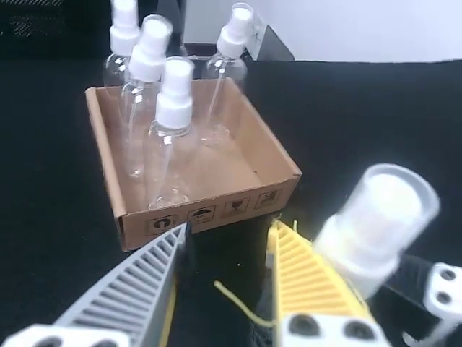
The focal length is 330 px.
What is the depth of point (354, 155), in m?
0.397
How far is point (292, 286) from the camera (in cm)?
9.6
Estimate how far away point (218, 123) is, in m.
0.385
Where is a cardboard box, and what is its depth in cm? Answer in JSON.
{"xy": [249, 178], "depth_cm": 34.3}
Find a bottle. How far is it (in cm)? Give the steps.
Position in the image: (172, 140)
Opposite edges: (147, 133), (196, 132)
Span in pixels = √((196 − 147)² + (133 − 132)²) = 49 px
True span ≈ 3.6 cm
Distance = focal length × true span ÷ span in pixels = 330 × 3.6 ÷ 49 = 24.2 cm
